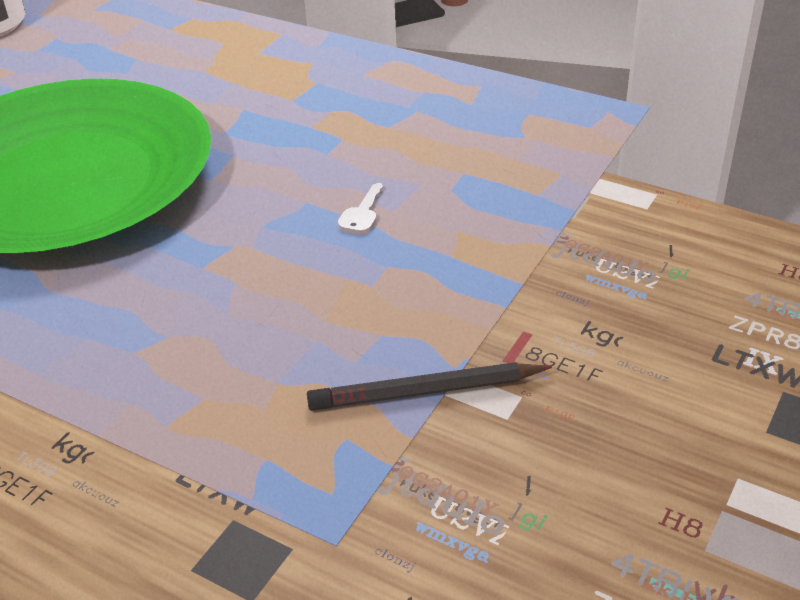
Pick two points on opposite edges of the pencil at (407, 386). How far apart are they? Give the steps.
Actual size ≈ 12.1 cm
Edges: (308, 400), (551, 366)
Apparent size = √((551 - 308)² + (400 - 366)²) = 245 px
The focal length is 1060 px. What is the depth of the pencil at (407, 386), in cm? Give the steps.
Depth = focal length × actual size / apparent size = 1060 × 12.1 / 245 = 52.4 cm
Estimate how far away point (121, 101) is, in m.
0.712
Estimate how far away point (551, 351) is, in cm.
53.7
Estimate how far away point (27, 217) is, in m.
0.634
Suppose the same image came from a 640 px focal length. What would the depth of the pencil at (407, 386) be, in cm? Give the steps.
Depth = focal length × actual size / apparent size = 640 × 12.1 / 245 = 31.6 cm
